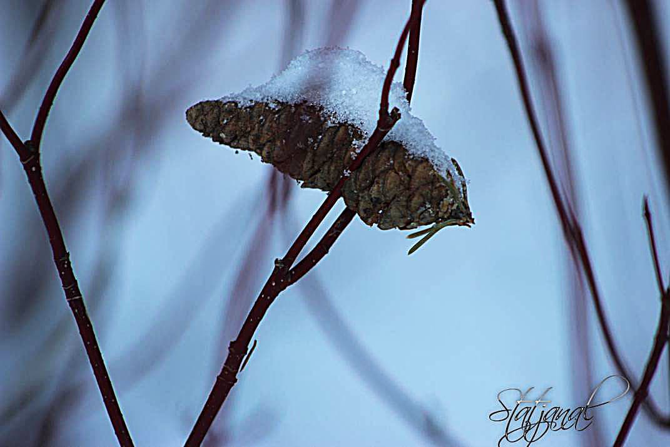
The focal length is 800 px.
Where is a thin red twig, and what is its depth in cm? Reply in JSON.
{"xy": [653, 246], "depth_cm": 29.9}
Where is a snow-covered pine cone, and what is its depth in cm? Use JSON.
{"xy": [329, 159], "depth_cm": 29.1}
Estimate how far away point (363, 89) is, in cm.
31.4
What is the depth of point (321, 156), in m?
0.290
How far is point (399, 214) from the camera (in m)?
0.279
